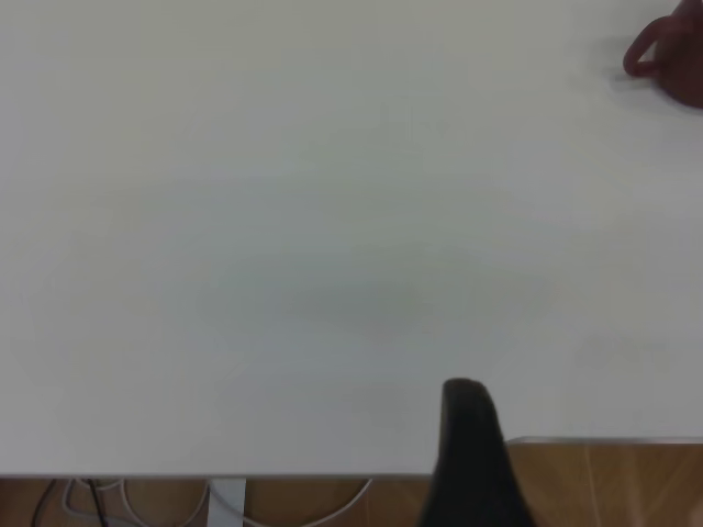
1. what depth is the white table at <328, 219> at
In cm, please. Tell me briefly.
52.8 centimeters or so.
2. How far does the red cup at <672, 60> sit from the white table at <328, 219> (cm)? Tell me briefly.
Roughly 31.0 centimeters in a straight line.
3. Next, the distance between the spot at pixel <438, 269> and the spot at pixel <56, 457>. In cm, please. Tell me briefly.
Straight line: 29.6 centimeters.
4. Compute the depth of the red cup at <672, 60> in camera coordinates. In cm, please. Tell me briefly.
The camera is 55.6 centimeters from the red cup at <672, 60>.
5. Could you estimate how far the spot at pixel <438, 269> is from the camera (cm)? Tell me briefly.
The spot at pixel <438, 269> sits about 51.1 centimeters away.
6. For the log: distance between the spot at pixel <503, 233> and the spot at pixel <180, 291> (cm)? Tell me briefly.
Around 25.0 centimeters.
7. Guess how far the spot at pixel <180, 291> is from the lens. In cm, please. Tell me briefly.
50.2 centimeters, roughly.
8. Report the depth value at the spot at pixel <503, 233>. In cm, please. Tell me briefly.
That's 52.4 centimeters.
